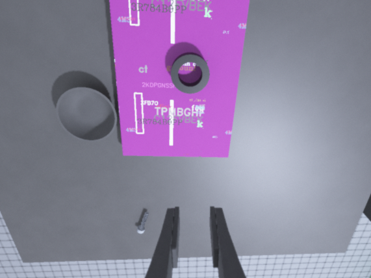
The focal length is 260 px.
**depth from camera for the bowl near <86, 114>**
15.8 in

**depth from camera for the book near <150, 56>**
13.5 in

**depth from camera for the spot at pixel <215, 166>**
17.9 in

**depth from camera for the bolt near <141, 225>**
19.8 in

**depth from camera for the spot at pixel <284, 84>**
15.3 in

**depth from camera for the spot at pixel <216, 193>**
19.1 in

**Judging by depth only, is the spot at pixel <301, 273> nearer to the viewer than the spot at pixel <87, 143>? Answer yes or no.**
no

**From where this photo was taken, how far away is the spot at pixel <351, 134>?**
17.0 in

